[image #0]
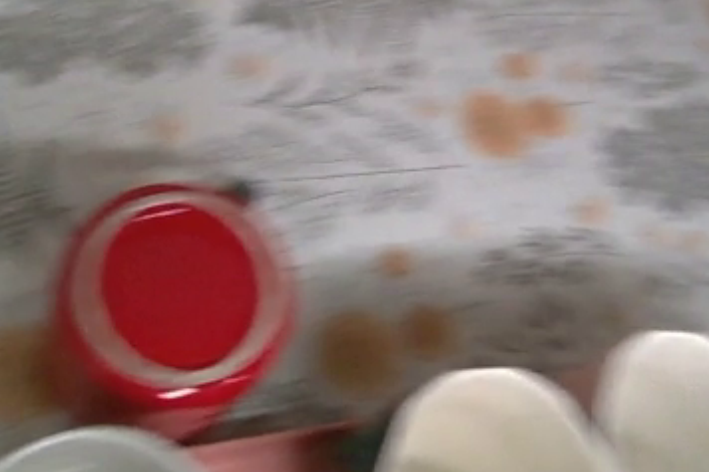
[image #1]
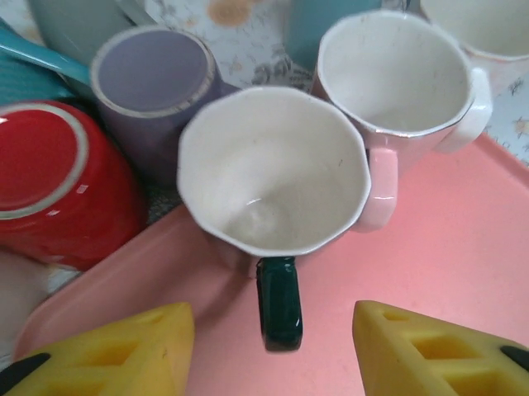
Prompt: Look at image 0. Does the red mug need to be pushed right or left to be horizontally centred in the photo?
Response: Right.

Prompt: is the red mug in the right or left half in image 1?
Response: Left.

